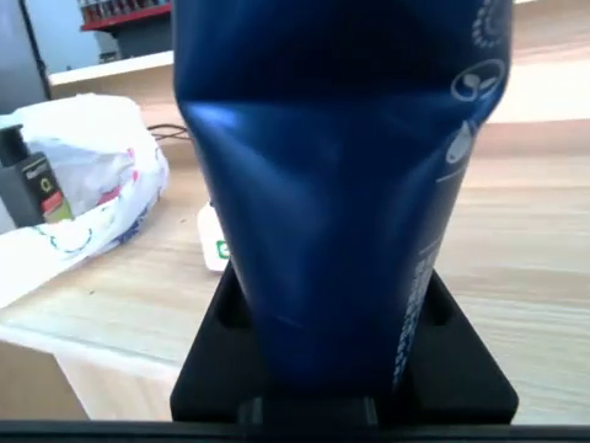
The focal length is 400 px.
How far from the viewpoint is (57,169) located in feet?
1.793

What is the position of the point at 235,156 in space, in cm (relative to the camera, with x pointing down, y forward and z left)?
(-0.8, 4.8, 0.7)

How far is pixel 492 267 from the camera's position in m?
0.288

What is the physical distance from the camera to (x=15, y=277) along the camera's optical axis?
365 millimetres

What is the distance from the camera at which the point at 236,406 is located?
6.6 centimetres

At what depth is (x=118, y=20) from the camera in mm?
2055

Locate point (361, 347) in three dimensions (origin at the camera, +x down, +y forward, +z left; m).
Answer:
(0.020, 0.063, -0.010)

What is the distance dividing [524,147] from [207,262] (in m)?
0.379

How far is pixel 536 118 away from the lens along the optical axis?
0.540 meters

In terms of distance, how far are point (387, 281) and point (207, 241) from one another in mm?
288

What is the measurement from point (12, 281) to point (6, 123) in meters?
0.267

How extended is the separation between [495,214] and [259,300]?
33.9 centimetres

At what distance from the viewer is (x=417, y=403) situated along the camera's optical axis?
0.067 meters

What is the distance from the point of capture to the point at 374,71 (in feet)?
0.138

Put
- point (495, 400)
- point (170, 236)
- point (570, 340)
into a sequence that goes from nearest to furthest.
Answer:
point (495, 400), point (570, 340), point (170, 236)

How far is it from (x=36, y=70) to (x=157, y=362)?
2.216 ft

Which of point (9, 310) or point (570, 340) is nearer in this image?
point (570, 340)

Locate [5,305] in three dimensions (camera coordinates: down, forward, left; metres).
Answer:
(0.074, 0.346, 0.254)

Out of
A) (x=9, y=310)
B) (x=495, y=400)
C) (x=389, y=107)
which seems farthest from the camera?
(x=9, y=310)

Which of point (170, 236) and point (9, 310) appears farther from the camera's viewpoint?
point (170, 236)

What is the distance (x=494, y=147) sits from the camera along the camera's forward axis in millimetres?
477

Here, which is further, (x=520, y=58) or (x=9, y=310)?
(x=520, y=58)

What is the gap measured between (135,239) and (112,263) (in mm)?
49
